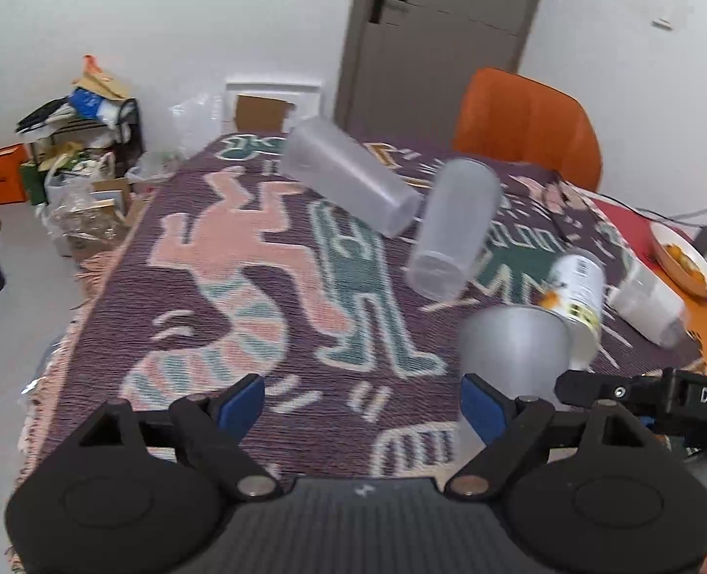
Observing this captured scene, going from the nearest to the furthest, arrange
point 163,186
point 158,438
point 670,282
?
1. point 158,438
2. point 163,186
3. point 670,282

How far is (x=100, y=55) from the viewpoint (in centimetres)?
116.8

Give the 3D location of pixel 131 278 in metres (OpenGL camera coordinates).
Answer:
(-0.195, 0.008, -0.276)

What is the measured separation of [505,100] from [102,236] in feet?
4.087

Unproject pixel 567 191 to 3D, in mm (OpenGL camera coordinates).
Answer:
(381, 173, -552)

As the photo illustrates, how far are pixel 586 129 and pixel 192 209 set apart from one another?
97.5 cm

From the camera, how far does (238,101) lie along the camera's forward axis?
146.2cm

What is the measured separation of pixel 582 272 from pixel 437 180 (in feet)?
0.565

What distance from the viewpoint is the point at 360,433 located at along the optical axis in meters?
0.219

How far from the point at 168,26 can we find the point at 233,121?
60.3 centimetres

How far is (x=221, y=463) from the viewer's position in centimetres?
6.5

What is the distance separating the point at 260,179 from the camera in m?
0.424

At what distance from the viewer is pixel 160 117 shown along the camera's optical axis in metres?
1.483

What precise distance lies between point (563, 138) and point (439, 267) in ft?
2.692

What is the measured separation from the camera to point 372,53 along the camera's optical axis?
1426 mm

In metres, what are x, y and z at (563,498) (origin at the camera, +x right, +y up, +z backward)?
(0.037, -0.038, -0.049)

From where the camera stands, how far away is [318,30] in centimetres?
132.5

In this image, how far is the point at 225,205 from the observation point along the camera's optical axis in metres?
0.374

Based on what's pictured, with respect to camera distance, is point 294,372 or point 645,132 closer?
point 294,372

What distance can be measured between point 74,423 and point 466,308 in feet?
1.085

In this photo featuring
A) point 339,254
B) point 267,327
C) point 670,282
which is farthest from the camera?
point 670,282

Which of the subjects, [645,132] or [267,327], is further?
[645,132]
